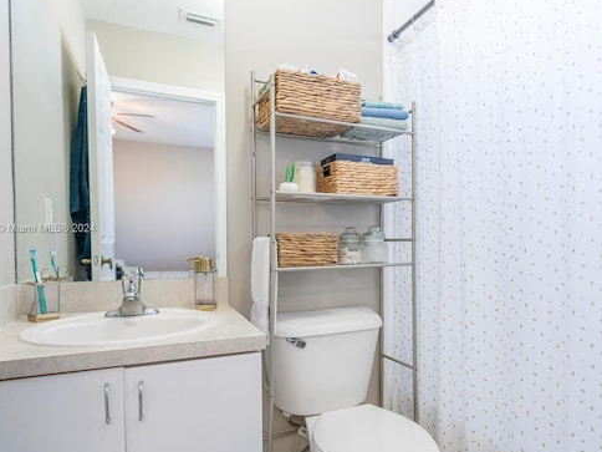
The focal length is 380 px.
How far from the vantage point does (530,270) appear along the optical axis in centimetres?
110

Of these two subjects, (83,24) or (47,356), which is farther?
(83,24)

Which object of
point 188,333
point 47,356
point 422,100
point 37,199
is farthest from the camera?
point 422,100

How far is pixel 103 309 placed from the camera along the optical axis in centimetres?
143

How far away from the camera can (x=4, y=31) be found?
4.21 ft

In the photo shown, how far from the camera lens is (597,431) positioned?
2.96ft

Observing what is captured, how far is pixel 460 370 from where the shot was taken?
137 cm

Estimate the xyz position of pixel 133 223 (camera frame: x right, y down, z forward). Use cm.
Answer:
(-63, -1, 150)

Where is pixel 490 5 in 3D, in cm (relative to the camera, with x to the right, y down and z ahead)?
(66, -76, 125)

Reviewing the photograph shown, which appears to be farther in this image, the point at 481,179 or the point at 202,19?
the point at 202,19

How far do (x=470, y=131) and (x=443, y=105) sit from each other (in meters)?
0.20

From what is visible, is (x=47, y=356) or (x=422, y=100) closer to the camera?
(x=47, y=356)

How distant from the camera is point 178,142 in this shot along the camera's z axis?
1544 millimetres

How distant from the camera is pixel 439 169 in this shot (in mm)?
1469

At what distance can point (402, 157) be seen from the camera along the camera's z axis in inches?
69.6

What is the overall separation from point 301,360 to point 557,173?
108 centimetres

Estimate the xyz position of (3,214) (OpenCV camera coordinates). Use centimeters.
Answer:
(-89, -3, 123)

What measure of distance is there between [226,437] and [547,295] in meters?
1.00

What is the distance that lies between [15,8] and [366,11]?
1.38 meters

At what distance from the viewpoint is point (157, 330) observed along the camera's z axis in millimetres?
1320

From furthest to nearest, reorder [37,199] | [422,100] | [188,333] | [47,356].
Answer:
[422,100]
[37,199]
[188,333]
[47,356]

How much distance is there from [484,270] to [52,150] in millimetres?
1578

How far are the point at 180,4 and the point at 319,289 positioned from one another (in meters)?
1.30
